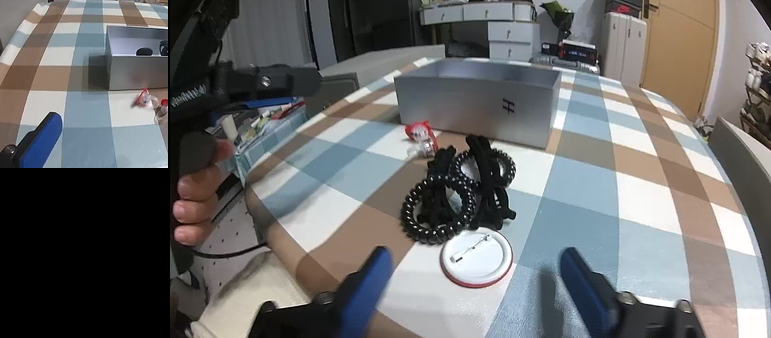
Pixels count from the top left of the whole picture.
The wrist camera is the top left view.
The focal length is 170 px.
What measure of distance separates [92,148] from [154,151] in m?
0.074

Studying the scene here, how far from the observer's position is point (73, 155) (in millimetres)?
183

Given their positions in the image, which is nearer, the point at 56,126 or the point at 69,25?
the point at 56,126

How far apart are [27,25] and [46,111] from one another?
0.297 meters

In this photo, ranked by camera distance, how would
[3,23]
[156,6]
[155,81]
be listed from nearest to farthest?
1. [155,81]
2. [3,23]
3. [156,6]

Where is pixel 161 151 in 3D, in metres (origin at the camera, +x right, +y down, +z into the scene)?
(0.089, 0.085, 0.174)

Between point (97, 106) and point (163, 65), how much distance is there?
0.113 meters

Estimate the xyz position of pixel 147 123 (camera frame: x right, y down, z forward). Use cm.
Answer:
(8.3, 5.5, 20.6)

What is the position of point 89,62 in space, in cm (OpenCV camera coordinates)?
(0.9, -4.0, 30.5)

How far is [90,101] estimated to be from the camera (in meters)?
0.241

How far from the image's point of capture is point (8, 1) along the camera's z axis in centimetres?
49.7

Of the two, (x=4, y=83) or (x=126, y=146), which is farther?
(x=4, y=83)

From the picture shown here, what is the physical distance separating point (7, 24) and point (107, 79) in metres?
0.288

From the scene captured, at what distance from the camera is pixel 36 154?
0.267ft

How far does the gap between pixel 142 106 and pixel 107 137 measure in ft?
0.235

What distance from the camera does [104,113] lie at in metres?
0.224

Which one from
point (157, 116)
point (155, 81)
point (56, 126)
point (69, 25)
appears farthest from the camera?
point (69, 25)

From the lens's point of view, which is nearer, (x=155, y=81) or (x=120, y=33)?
(x=155, y=81)

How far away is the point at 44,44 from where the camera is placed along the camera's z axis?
359 millimetres

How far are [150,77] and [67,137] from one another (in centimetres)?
14.7

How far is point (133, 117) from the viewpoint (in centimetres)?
21.5

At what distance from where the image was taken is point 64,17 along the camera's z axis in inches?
18.38

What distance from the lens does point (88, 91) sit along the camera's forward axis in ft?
0.836
